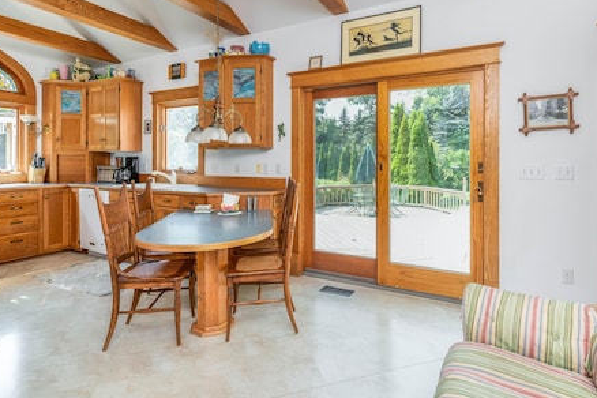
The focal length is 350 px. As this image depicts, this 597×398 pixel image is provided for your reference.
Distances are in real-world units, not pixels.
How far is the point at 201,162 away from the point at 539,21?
387 centimetres

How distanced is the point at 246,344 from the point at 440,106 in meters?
2.43

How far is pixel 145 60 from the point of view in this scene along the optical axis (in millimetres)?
5018

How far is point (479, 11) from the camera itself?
260 cm

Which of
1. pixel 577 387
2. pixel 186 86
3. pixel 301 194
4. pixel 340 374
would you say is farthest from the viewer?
pixel 186 86

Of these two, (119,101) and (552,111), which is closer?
(552,111)

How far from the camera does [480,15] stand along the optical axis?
8.54 ft

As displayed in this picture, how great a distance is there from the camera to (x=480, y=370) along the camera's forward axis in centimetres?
124

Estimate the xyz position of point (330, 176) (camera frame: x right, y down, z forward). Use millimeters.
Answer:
(358, -255, 3675)

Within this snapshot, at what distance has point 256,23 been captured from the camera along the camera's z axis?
377cm

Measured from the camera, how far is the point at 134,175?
516 cm

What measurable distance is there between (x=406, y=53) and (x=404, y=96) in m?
0.38

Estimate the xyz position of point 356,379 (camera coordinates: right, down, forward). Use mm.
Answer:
(336, 990, 2023)

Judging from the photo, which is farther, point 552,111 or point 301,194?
point 301,194

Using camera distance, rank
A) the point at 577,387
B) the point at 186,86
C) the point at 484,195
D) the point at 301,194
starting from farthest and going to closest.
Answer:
the point at 186,86, the point at 301,194, the point at 484,195, the point at 577,387

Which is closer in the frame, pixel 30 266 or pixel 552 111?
pixel 552 111

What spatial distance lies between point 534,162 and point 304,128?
216 cm

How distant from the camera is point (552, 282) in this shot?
100 inches

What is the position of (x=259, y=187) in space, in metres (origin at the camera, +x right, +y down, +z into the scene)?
(-0.42, -0.15, 4.05)

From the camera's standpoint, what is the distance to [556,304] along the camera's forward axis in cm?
137

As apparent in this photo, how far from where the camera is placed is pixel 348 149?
11.5ft

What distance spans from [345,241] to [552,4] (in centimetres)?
271

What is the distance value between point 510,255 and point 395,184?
110 centimetres
